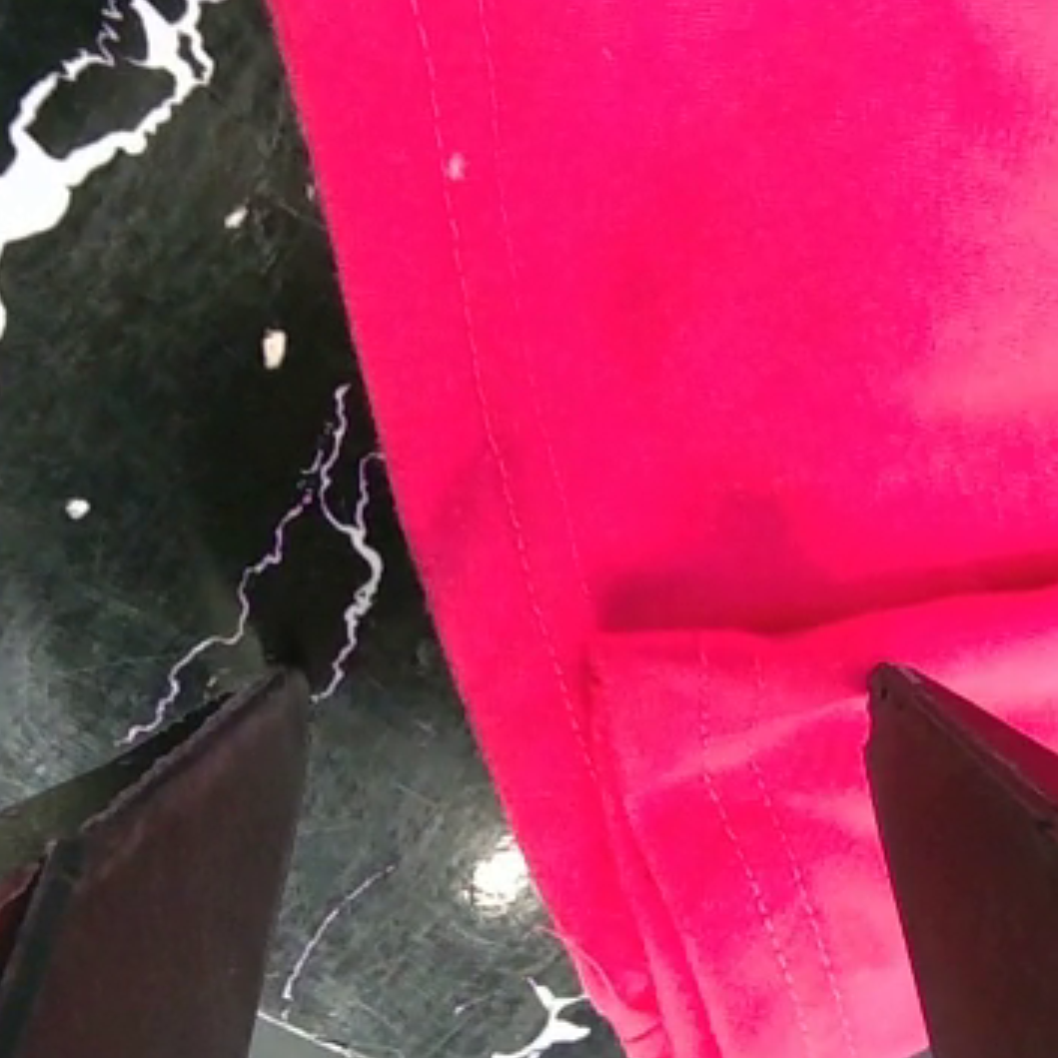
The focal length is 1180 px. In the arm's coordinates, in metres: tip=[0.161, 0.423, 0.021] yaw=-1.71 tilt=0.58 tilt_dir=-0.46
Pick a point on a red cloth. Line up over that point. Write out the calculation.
Red cloth: at (954, 244)
Going straight down, the gripper lands at: (576, 695)
Gap right in the image ~ 0.048 m
Gap up in the image ~ 0.054 m
Image right, in the arm's axes = (cos(yaw), sin(yaw)) = (cos(-1.71), sin(-1.71)) = (-0.139, -0.990)
Image up, in the arm's axes = (-sin(yaw), cos(yaw)) = (0.990, -0.139)
Move = gap right * image right + gap up * image up = 0.048 * (-0.139, -0.990) + 0.054 * (0.990, -0.139) = (0.047, -0.055) m
Target = tip + move = (0.161, 0.423) + (0.047, -0.055) = (0.208, 0.368) m
Length of the move = sqrt(0.047**2 + (-0.055)**2) = 0.072 m
Already lined up (within 0.02 m)? 0.072 >= 0.02, so no
